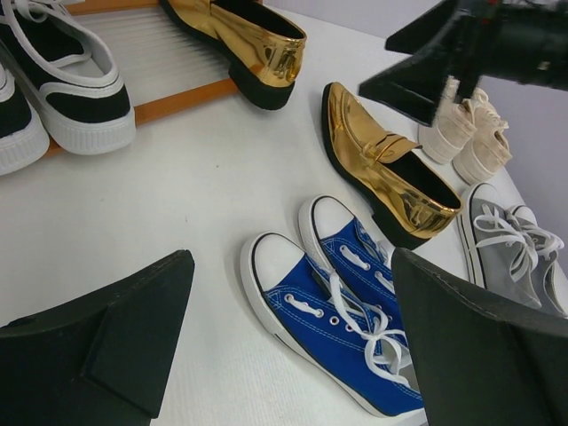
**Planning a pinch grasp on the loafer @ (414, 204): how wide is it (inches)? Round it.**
4 in

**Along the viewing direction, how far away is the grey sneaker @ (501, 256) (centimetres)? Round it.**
54 cm

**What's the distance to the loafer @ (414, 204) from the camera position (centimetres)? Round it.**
46 cm

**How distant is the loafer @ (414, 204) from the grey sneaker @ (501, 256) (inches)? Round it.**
8 in

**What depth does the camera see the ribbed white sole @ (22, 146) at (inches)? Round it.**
10 in

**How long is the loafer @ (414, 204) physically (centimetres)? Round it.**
28 cm

